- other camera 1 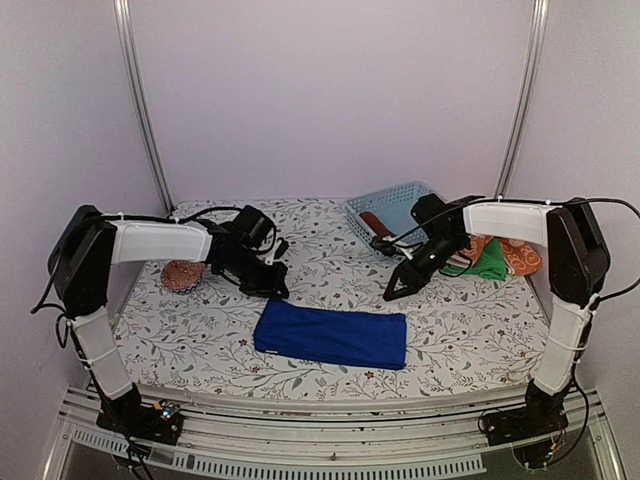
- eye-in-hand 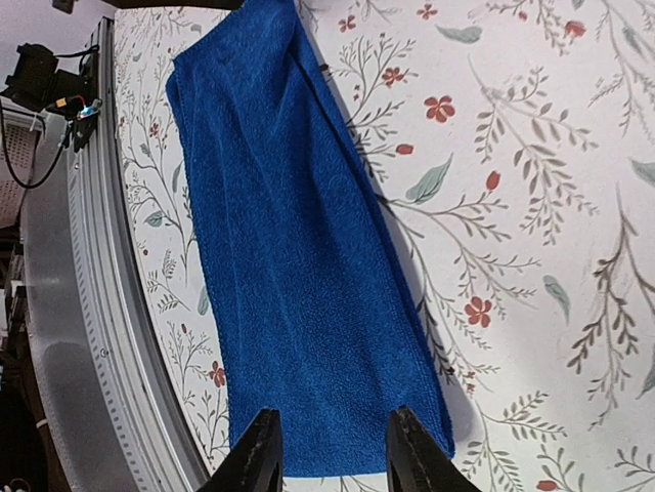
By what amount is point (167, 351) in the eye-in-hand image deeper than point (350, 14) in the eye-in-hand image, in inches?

2.7in

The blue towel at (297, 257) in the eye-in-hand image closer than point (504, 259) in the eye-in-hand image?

no

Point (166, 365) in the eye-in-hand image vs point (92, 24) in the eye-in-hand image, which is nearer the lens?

point (166, 365) in the eye-in-hand image

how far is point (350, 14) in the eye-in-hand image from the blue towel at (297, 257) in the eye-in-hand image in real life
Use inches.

6.5in

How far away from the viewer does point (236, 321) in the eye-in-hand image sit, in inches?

8.8in

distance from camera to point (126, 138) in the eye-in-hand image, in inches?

13.2in

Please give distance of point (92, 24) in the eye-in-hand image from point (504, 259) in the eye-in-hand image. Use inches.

31.3in

